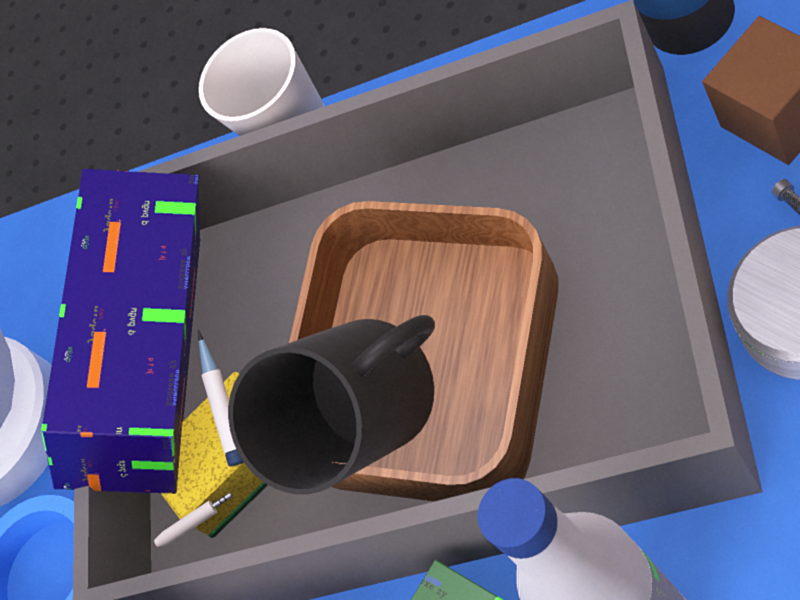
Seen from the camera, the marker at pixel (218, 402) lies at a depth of 90.8 cm.
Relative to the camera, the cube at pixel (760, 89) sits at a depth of 86.6 cm.
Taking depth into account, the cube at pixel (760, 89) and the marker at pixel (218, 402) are 37.6 cm apart.
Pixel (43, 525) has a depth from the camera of 100.3 cm.
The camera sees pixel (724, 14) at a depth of 94.6 cm.
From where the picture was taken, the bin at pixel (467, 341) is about 90.4 cm away.
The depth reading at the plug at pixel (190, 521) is 90.5 cm.
